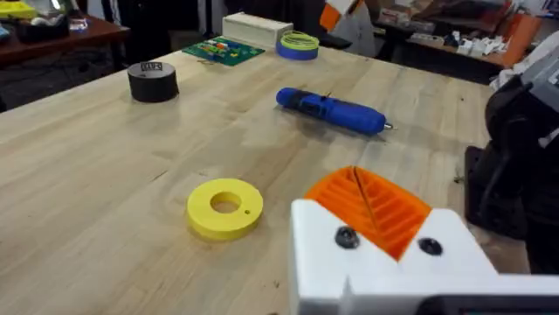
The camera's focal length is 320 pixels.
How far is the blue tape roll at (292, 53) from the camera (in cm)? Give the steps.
Physical span: about 11.2 cm
Edge pixels: (276, 48), (316, 56)
Apparent span = sqrt((316 - 276)^2 + (56 - 48)^2) = 41 px
Depth = focal length * physical span / apparent span = 320 * 11.2 / 41 = 87.4 cm
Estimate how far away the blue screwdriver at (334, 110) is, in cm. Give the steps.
Physical span: about 4.2 cm
Edge pixels: (331, 122), (338, 100)
Apparent span = sqrt((338 - 331)^2 + (122 - 100)^2) = 23 px
Depth = focal length * physical span / apparent span = 320 * 4.2 / 23 = 58.4 cm
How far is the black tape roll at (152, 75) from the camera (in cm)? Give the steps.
Physical span: about 7.9 cm
Edge pixels: (130, 85), (175, 78)
Apparent span = sqrt((175 - 130)^2 + (85 - 78)^2) = 46 px
Depth = focal length * physical span / apparent span = 320 * 7.9 / 46 = 55.0 cm
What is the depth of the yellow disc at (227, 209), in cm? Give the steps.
Physical span: about 8.5 cm
Edge pixels: (186, 209), (261, 209)
Apparent span = 261 - 186 = 75 px
Depth = focal length * physical span / apparent span = 320 * 8.5 / 75 = 36.3 cm
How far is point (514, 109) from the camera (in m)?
0.360
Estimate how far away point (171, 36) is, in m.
2.377
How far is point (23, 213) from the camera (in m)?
0.349
